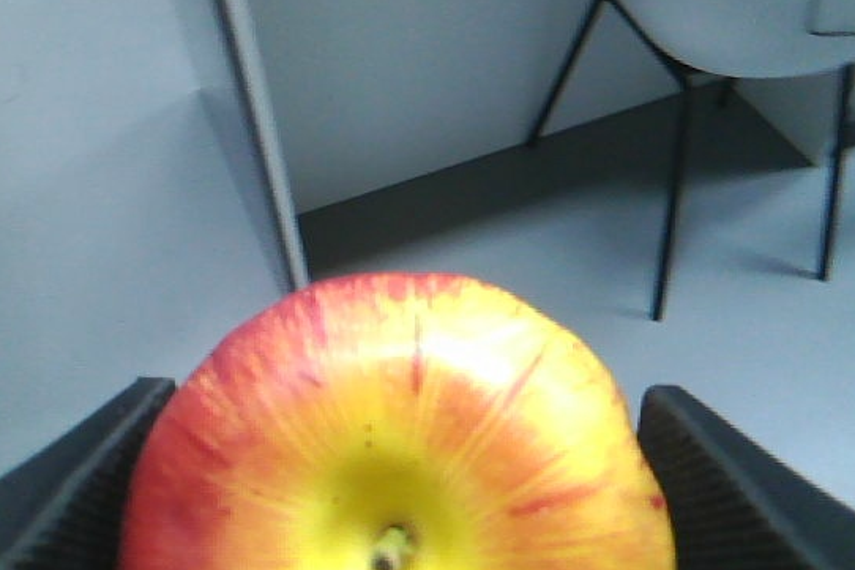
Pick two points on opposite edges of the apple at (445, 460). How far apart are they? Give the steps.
True size ≈ 6.5 cm
Opposite edges: (138, 460), (644, 460)
Size in pixels = 644 - 138 = 506 px
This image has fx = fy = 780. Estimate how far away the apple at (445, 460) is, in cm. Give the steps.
Distance = focal length · true size / size in pixels = 780 · 6.5 / 506 = 10.0 cm
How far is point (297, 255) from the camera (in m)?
1.21
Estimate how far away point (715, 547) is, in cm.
9.3
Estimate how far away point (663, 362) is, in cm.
141.8
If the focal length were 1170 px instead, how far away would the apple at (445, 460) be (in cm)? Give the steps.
Distance = focal length · true size / size in pixels = 1170 · 6.5 / 506 = 15.0 cm
